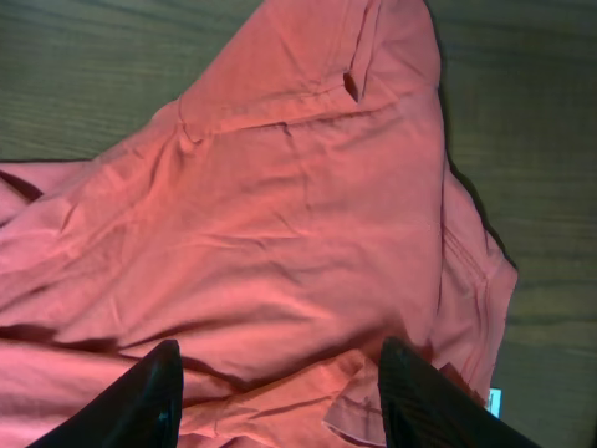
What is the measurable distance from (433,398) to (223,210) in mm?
267

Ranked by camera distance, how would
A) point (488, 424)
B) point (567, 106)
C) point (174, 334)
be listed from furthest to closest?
point (174, 334) > point (567, 106) > point (488, 424)

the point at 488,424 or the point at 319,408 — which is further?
the point at 319,408

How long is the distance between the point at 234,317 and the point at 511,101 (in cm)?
25.8

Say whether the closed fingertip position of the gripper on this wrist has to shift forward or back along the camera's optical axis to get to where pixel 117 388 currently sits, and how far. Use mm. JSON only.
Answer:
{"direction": "back", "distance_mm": 28}

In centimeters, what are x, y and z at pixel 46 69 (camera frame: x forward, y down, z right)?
(34.7, -13.9, -22.6)

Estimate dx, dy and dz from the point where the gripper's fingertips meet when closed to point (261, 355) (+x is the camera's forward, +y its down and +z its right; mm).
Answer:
(219, 68, -24)

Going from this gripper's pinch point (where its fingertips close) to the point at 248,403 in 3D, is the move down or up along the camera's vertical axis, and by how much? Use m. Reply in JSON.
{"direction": "down", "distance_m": 0.100}

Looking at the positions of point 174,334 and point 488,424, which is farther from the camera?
point 174,334

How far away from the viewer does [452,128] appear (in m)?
0.295

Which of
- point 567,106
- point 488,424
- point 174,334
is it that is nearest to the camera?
point 488,424

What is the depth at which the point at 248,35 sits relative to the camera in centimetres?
30.6

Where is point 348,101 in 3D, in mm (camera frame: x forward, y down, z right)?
(288, -87, 35)

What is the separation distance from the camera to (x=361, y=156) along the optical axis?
0.296m

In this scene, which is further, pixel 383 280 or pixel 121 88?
pixel 121 88

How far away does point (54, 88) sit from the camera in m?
0.346

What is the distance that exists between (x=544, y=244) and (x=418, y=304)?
0.094 meters

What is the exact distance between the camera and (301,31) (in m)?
0.299

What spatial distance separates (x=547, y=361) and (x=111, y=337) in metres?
0.333

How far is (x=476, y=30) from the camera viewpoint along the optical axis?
0.958 feet

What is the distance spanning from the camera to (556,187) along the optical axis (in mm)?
284

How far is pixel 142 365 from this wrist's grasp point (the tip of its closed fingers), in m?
0.032

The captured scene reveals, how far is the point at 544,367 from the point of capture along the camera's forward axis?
0.286 m

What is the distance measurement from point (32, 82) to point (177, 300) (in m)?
0.238

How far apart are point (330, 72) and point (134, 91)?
0.167m

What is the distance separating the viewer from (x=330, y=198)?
0.304m

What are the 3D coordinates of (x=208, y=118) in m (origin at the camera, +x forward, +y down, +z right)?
(0.307, -0.081, -0.070)
